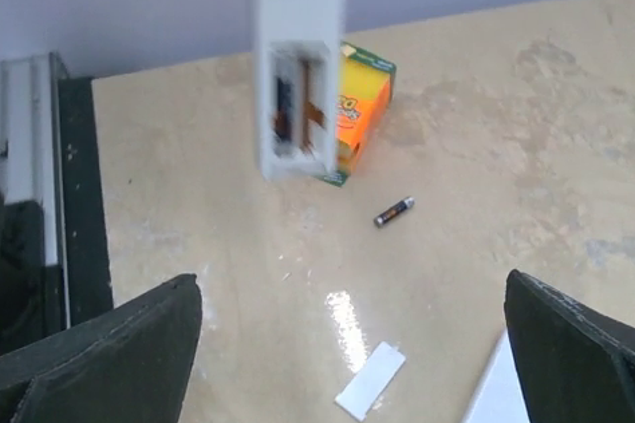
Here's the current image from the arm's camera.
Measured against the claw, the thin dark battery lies right.
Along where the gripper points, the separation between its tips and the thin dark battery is 0.239 metres.
